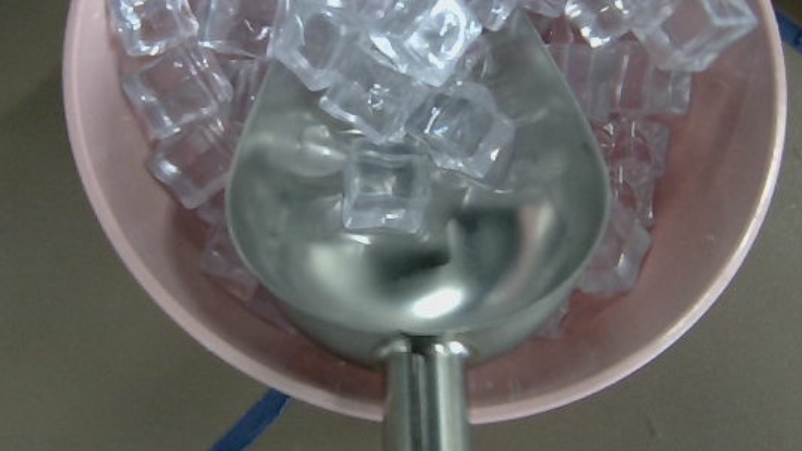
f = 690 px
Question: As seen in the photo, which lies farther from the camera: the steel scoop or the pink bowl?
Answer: the pink bowl

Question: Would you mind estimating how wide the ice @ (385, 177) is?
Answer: 0.021 m

